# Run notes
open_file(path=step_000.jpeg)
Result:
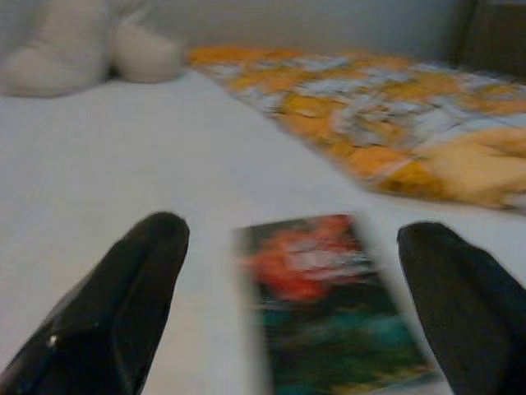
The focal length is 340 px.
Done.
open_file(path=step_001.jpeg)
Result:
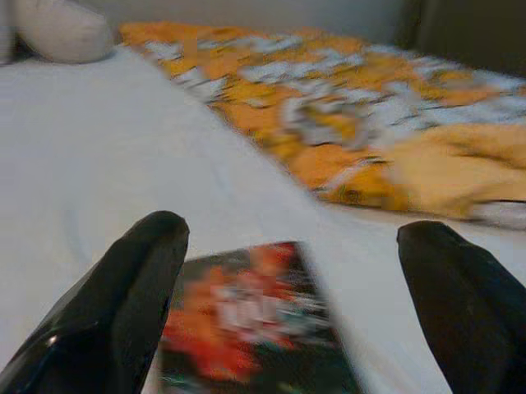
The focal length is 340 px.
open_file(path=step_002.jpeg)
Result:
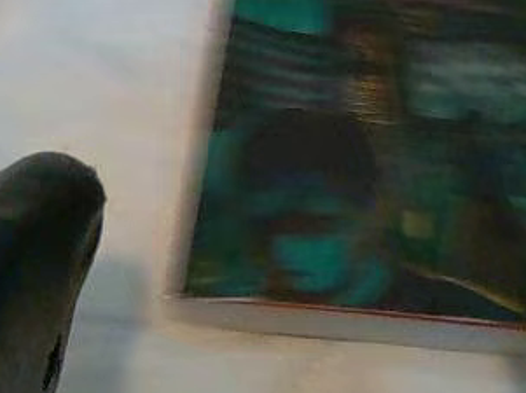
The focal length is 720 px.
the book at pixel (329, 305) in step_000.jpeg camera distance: 288 mm.
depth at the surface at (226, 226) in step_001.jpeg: 360 mm.
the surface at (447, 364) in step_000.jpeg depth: 79 mm.
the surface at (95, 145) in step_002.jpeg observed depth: 150 mm.
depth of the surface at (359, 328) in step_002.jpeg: 124 mm.
